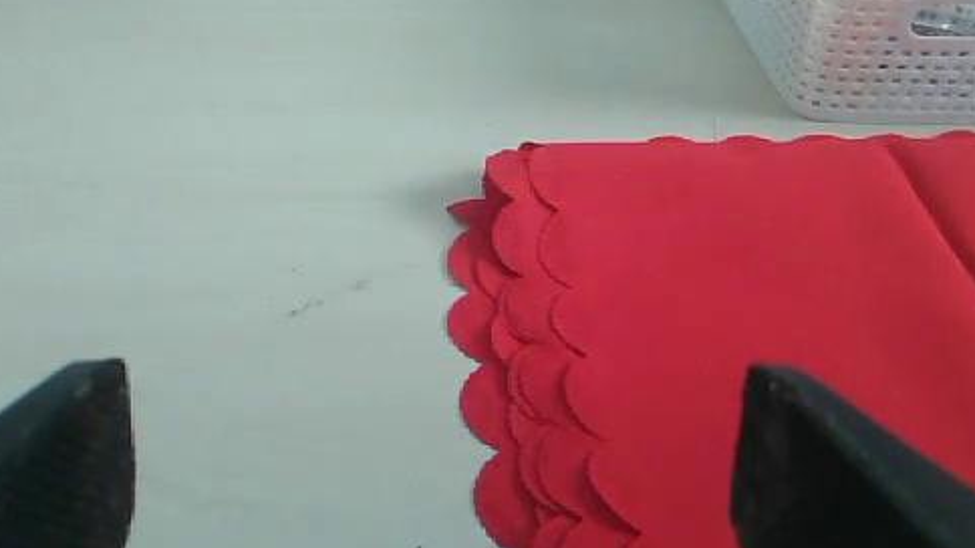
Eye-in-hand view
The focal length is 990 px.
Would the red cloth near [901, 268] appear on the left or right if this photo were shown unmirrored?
Right

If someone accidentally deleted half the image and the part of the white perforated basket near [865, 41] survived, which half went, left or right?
Left

